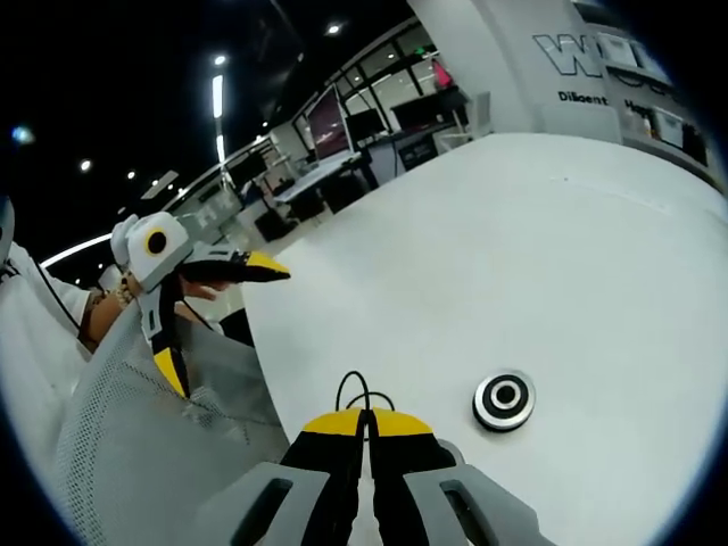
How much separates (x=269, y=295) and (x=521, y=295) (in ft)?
1.285

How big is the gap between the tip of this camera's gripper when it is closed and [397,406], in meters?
0.057

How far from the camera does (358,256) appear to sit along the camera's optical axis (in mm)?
378

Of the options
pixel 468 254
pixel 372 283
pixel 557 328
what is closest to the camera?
pixel 557 328

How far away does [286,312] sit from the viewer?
34.1cm

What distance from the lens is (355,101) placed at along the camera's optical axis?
11.576 ft

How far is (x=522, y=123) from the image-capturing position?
4.205ft

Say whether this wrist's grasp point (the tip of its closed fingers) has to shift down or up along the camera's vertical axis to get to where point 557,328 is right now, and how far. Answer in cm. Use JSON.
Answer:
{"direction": "up", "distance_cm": 2.9}

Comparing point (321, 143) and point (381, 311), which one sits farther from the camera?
point (321, 143)

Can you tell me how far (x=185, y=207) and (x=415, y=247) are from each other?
18.996ft

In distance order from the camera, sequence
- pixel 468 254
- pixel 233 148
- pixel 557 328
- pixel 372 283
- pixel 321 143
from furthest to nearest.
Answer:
pixel 233 148
pixel 321 143
pixel 372 283
pixel 468 254
pixel 557 328

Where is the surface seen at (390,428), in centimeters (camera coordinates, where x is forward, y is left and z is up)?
(8.4, -0.9, -5.6)

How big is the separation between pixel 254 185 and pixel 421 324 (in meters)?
4.040

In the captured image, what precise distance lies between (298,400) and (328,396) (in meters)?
0.034

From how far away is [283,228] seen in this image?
3.644 m

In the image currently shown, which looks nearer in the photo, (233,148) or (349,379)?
(349,379)

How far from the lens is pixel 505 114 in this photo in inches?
52.45

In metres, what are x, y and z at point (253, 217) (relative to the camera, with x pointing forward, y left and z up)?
(3.425, 1.826, 1.131)

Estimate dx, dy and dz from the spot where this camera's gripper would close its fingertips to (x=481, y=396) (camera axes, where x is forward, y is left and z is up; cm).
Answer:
(0.5, -6.9, -0.7)

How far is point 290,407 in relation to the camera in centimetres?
20.6

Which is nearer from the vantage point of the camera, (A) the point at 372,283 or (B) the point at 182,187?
(A) the point at 372,283

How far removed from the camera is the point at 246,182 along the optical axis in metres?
3.096

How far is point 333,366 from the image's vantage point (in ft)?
0.746

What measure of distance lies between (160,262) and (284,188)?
2.423 feet

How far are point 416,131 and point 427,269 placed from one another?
217.8 centimetres

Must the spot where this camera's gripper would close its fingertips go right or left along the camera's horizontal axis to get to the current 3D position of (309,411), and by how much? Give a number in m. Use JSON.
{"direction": "left", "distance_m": 0.057}

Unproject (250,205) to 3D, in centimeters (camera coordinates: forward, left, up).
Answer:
(334.8, 185.3, 132.5)
